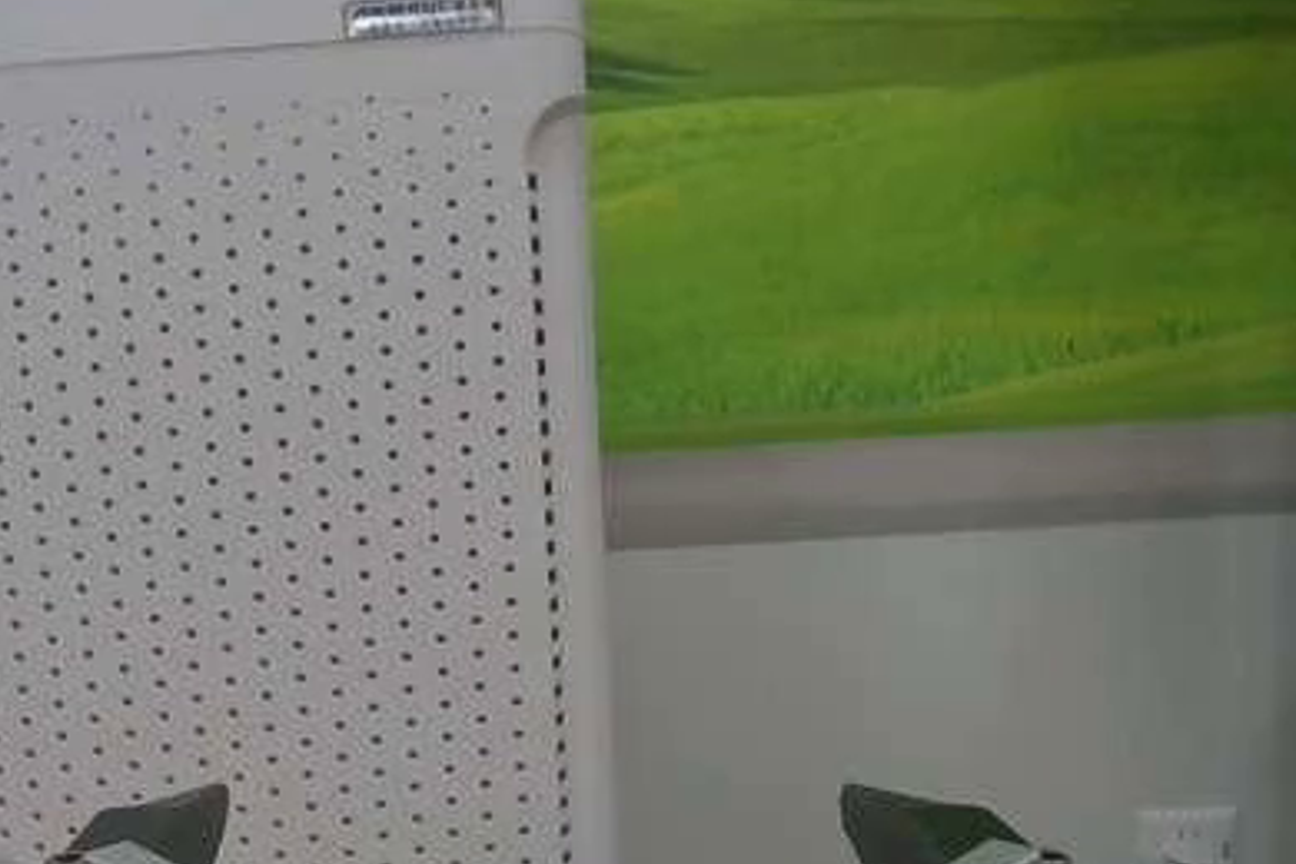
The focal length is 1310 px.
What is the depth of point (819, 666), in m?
1.141
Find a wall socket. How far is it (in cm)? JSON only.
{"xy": [1201, 839], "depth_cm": 113.0}
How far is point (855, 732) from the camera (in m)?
1.148
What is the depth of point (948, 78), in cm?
106.3
